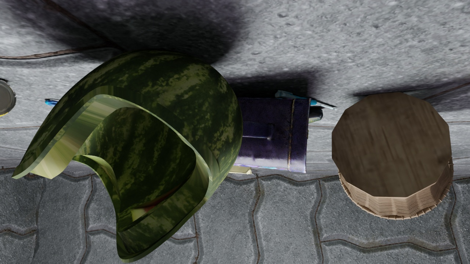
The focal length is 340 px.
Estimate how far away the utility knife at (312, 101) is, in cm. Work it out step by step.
Edges: (275, 93), (336, 108)
True size across the line of sight ≈ 11.9 cm
Apparent size = √((336 - 275)² + (108 - 93)²) = 63 px
Depth = focal length · true size / apparent size = 340 · 11.9 / 63 = 64.2 cm
